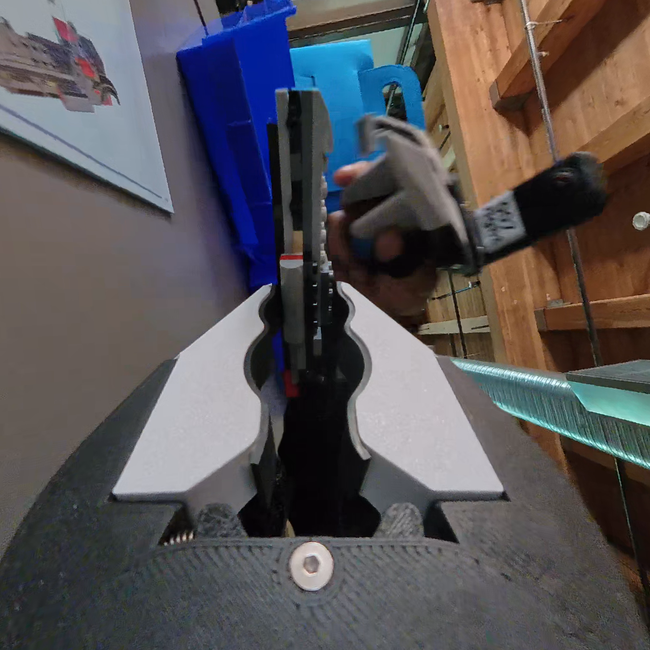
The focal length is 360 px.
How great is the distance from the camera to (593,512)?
3.872m

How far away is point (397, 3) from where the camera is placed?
4527 millimetres

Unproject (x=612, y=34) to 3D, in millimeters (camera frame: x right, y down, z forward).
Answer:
(2158, -2194, 2817)

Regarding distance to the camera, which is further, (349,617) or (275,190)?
(275,190)

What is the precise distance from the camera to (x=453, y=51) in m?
4.038

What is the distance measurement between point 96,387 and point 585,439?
3015 millimetres

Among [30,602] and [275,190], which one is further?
[275,190]

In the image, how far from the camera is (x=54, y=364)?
0.101m

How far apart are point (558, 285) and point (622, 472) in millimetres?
1929

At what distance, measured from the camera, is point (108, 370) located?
0.126 meters

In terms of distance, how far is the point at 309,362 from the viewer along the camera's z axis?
0.461ft

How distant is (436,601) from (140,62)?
0.274m

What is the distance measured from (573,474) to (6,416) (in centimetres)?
482.7

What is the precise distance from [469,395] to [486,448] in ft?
0.048

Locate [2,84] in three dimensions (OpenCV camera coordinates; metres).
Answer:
(-0.091, -0.067, 0.096)

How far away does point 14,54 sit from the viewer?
103 millimetres

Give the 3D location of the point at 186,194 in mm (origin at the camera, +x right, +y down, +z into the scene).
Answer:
(-101, -93, 253)

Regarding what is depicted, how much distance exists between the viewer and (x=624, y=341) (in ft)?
10.453

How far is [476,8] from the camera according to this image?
4048 millimetres
